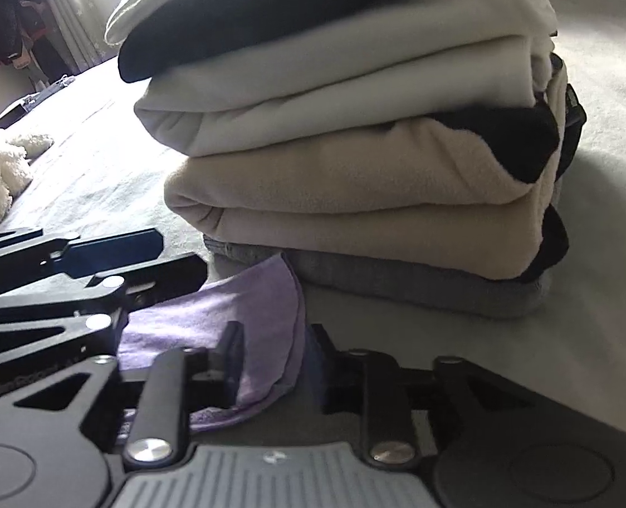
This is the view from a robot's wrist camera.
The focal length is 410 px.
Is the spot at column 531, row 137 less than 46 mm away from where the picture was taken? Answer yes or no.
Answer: no
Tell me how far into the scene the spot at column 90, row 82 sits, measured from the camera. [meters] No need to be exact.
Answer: Approximately 1.02 m.
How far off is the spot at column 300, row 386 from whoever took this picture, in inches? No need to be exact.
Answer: It's about 7 in away.
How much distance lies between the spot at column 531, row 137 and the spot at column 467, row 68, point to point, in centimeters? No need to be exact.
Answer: About 3 cm.
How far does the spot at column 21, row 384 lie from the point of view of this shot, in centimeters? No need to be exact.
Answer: Roughly 9 cm.
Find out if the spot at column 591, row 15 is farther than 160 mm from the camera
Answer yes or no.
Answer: yes
